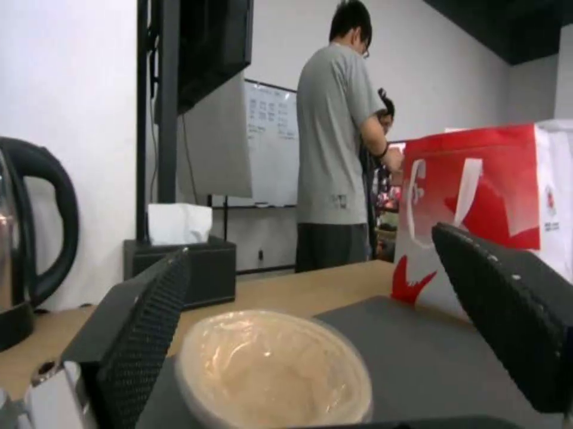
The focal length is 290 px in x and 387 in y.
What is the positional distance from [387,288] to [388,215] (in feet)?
3.740

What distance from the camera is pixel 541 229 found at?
0.455 metres

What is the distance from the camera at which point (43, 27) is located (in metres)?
0.491

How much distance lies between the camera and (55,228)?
0.509m

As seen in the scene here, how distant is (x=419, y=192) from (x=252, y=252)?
2488mm

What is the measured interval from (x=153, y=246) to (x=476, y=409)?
0.514 meters

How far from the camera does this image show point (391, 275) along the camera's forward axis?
0.869 metres

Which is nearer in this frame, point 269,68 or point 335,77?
point 335,77

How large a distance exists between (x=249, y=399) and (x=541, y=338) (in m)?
0.244

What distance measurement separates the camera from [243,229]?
9.526 ft

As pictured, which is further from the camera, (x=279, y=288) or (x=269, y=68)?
(x=269, y=68)

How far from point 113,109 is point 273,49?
2.703 m

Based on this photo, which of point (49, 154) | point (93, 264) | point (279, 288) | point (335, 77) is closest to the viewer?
point (49, 154)

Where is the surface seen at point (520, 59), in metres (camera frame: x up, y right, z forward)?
(2.263, 4.414, 5.399)

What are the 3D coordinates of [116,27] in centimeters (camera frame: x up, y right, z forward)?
(27.6, -32.3, 54.7)

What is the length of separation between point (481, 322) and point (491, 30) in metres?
6.805

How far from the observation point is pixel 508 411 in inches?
12.73

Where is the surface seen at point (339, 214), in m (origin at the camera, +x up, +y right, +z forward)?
(0.015, 0.232, 1.267)

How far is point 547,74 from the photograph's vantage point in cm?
506.5

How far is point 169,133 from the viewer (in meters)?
0.727

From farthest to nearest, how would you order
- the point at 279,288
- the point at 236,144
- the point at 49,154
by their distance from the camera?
the point at 236,144 > the point at 279,288 > the point at 49,154

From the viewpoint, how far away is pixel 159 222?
57.0 cm
